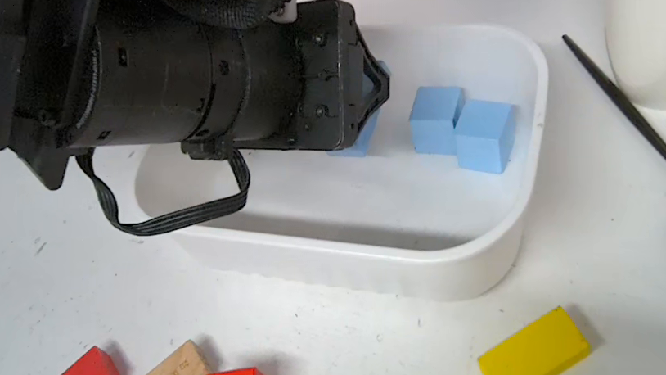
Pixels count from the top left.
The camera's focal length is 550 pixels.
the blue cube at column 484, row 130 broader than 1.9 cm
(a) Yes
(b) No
(a) Yes
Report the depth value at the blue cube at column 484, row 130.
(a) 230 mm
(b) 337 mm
(b) 337 mm
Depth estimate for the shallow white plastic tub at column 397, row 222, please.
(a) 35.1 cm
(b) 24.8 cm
(a) 35.1 cm
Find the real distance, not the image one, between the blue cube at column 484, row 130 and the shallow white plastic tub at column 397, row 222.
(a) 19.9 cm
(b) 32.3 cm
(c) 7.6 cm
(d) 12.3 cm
(c) 7.6 cm
